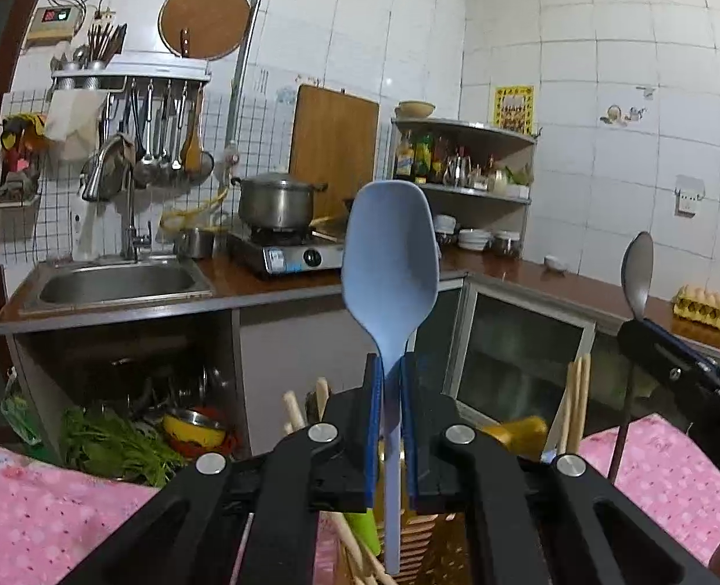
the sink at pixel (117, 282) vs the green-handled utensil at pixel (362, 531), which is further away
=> sink
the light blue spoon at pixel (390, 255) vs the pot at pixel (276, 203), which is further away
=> pot
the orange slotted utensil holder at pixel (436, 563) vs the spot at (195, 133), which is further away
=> spot at (195, 133)
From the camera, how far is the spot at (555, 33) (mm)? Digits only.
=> 1336
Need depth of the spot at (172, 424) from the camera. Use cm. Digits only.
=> 88.7
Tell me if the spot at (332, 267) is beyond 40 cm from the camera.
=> yes
